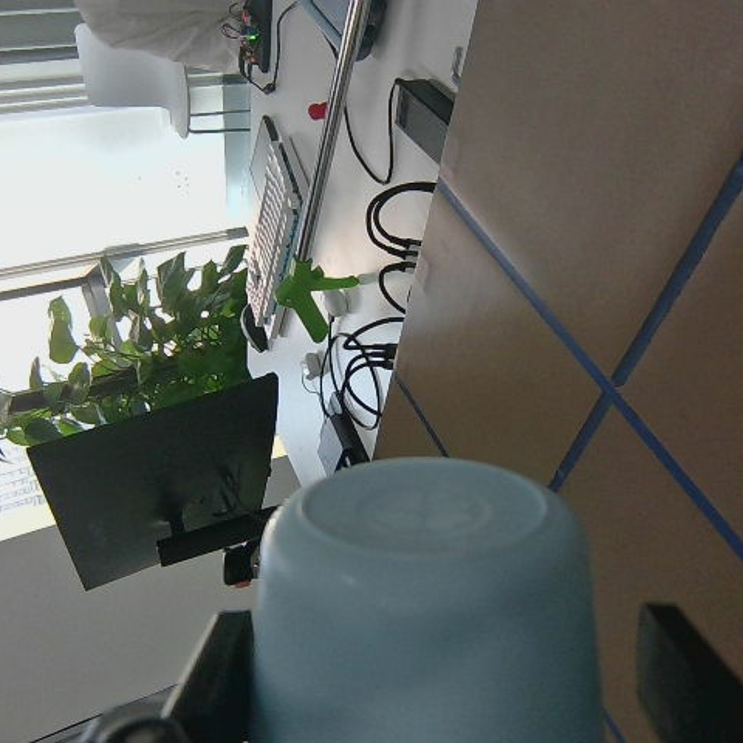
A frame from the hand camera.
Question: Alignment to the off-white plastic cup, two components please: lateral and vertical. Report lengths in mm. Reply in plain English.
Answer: Correction is 7 mm to the left and 30 mm up.

